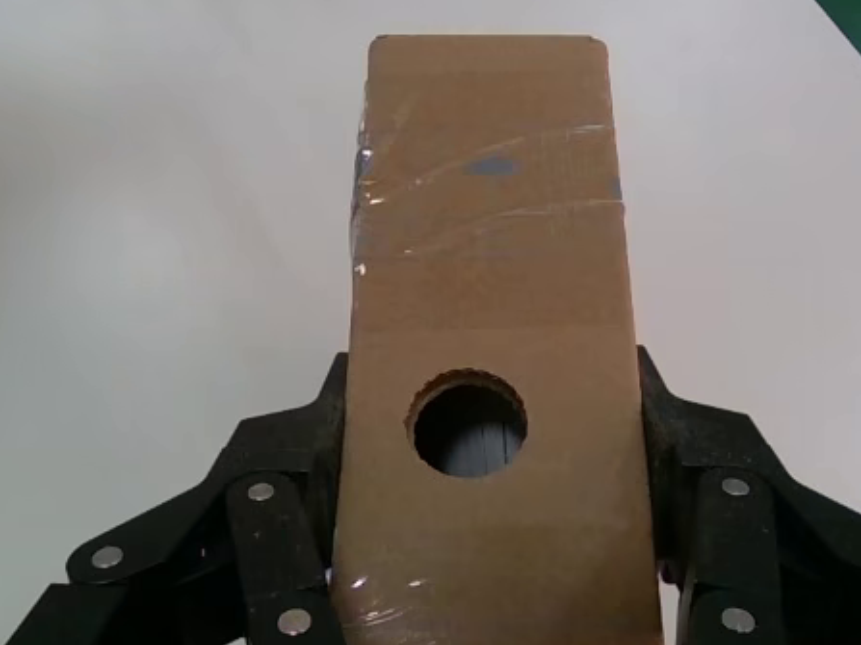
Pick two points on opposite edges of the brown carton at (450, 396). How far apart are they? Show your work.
Physical size ≈ 5.0 cm
Edges: (347, 399), (638, 393)
Size in pixels = √((638 − 347)² + (399 − 393)²) = 291 px
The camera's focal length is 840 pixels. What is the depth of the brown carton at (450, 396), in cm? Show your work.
Depth = focal length × physical size ÷ size in pixels = 840 × 5.0 ÷ 291 = 14.4 cm
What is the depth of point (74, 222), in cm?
47.5
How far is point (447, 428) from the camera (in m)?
0.153
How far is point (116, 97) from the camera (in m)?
0.509
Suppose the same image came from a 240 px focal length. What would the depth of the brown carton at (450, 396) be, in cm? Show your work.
Depth = focal length × physical size ÷ size in pixels = 240 × 5.0 ÷ 291 = 4.1 cm
